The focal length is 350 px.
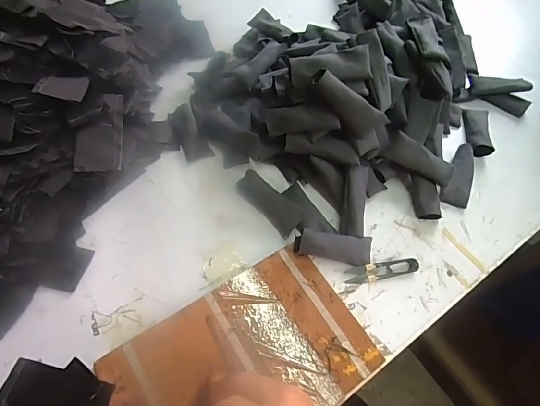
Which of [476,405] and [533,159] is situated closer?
[533,159]

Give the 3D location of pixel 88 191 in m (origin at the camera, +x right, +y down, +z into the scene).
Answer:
(-0.241, -0.016, 0.466)

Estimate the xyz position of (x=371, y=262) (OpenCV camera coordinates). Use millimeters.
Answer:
(137, 80, 473)

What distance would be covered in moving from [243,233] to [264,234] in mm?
29

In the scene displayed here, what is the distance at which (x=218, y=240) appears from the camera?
475 mm

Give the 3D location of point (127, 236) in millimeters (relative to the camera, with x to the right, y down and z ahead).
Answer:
(-191, 46, 472)

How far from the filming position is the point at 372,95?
1.527 feet

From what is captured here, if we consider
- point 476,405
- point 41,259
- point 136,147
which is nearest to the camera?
point 41,259

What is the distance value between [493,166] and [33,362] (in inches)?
27.18

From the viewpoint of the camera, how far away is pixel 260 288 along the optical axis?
0.432 m

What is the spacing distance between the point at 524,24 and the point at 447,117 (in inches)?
18.11

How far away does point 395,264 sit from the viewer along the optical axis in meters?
0.472

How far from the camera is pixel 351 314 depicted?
0.428 meters

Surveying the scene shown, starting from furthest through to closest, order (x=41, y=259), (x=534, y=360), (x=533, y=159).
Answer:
(x=534, y=360), (x=533, y=159), (x=41, y=259)

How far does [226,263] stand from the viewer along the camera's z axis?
0.459 meters

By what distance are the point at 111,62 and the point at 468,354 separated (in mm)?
1128

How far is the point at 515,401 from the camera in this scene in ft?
3.034

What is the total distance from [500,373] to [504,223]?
0.667 m

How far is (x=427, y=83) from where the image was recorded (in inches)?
21.49

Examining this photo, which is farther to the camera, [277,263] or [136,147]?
[136,147]

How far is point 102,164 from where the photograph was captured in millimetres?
448

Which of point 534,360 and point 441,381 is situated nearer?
point 534,360

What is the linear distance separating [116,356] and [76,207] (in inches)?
7.73
